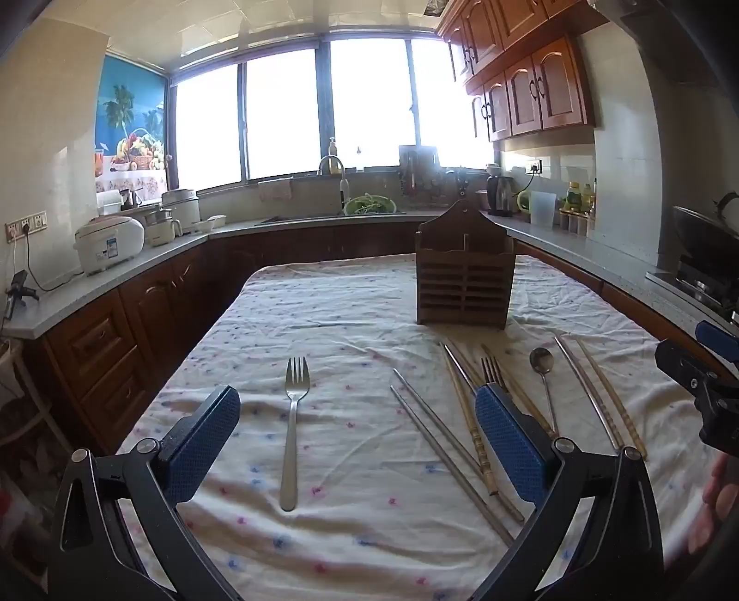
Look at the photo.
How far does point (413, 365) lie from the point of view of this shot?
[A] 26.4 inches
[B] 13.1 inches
B

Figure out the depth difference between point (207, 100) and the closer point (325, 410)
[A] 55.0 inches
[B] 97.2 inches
A

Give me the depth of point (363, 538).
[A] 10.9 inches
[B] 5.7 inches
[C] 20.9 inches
B

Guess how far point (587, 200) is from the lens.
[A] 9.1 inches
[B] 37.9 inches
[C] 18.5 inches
B

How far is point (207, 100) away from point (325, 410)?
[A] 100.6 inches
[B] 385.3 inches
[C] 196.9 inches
A

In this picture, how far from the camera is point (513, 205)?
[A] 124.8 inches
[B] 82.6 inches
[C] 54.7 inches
C

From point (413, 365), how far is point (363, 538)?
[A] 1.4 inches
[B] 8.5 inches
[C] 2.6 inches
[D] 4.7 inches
B

